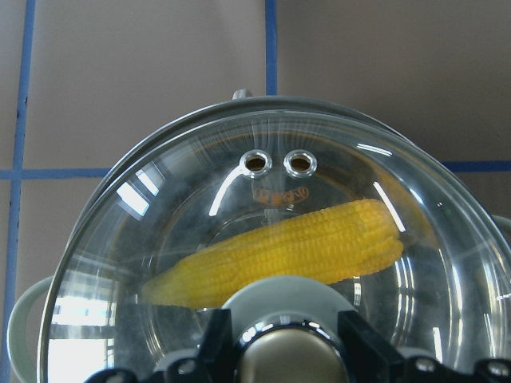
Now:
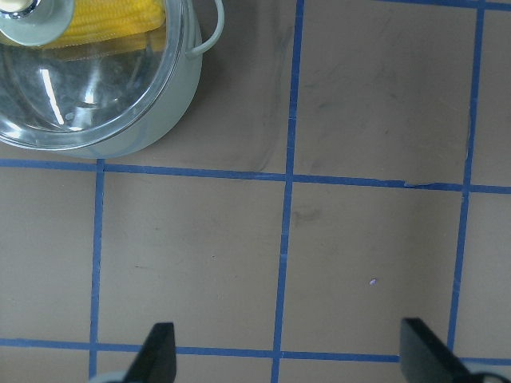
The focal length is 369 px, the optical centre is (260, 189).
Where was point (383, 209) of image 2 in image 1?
out of view
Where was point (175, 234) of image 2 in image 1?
out of view
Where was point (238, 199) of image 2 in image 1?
out of view
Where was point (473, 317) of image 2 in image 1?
out of view
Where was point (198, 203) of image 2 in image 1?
out of view
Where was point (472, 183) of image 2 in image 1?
out of view
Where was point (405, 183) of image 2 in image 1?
out of view
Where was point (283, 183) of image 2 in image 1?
out of view
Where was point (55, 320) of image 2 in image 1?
out of view
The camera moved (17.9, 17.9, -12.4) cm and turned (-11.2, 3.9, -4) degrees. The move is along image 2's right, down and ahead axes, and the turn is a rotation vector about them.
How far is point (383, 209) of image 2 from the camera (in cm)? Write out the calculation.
Same point in image 1: out of view, so can't triangulate
Depth ≈ 48.5 cm
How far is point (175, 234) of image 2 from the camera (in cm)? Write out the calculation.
Same point in image 1: out of view, so can't triangulate
Depth ≈ 48.0 cm
